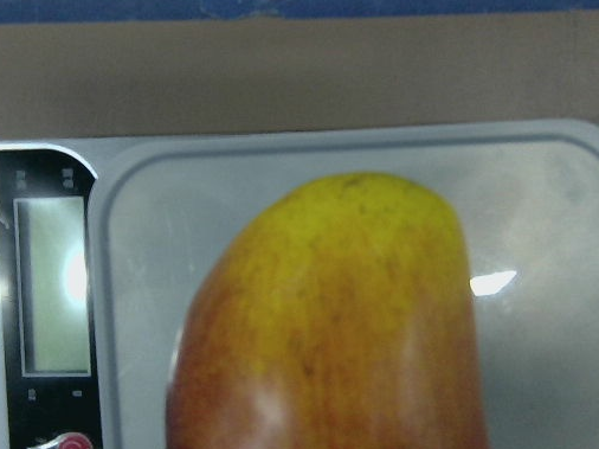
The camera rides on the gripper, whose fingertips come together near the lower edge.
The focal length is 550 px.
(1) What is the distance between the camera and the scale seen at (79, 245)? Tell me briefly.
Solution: Looks like 165 mm.
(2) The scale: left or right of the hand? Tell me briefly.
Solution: Left, judging by the image.
